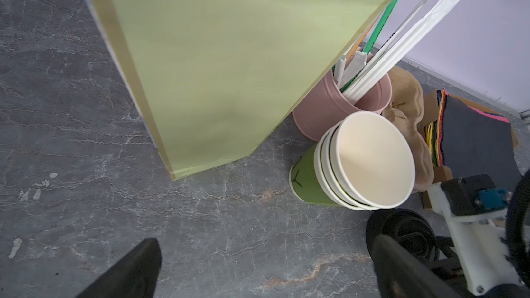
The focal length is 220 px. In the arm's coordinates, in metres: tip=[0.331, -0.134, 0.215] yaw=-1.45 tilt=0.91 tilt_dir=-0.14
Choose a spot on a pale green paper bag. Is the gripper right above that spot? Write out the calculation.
Pale green paper bag: pixel (227, 25)
Spot straight below the gripper: (207, 237)
Offset right in the picture ≈ -0.027 m (measured in the arm's xy plane; from this camera angle, the point appears right of the landing spot)
Offset up in the picture ≈ 0.070 m
Picture right, in the arm's axes = (cos(yaw), sin(yaw)) = (cos(-1.45), sin(-1.45)) = (0.121, -0.993)
Picture up, in the arm's axes = (-sin(yaw), cos(yaw)) = (0.993, 0.121)
Move = offset right × picture right + offset up × picture up = -0.027 × (0.121, -0.993) + 0.070 × (0.993, 0.121) = (0.066, 0.035) m
New position = tip + move = (0.331, -0.134) + (0.066, 0.035) = (0.397, -0.099) m
Length of the move = √(0.066² + 0.035²) = 0.075 m
Lined up (within 0.02 m)? 0.075 ≥ 0.02, so no
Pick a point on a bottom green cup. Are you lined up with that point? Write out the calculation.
Bottom green cup: pixel (308, 191)
Spot straight below the gripper: (207, 237)
Offset right in the picture ≈ 0.114 m
Offset up in the picture ≈ 0.048 m
Picture right, in the arm's axes = (cos(yaw), sin(yaw)) = (cos(-1.45), sin(-1.45)) = (0.121, -0.993)
Picture up, in the arm's axes = (-sin(yaw), cos(yaw)) = (0.993, 0.121)
Move = offset right × picture right + offset up × picture up = 0.114 × (0.121, -0.993) + 0.048 × (0.993, 0.121) = (0.061, -0.107) m
New position = tip + move = (0.331, -0.134) + (0.061, -0.107) = (0.392, -0.241) m
Length of the move = √(0.061² + (-0.107)²) = 0.123 m
Lined up (within 0.02 m)? 0.123 ≥ 0.02, so no
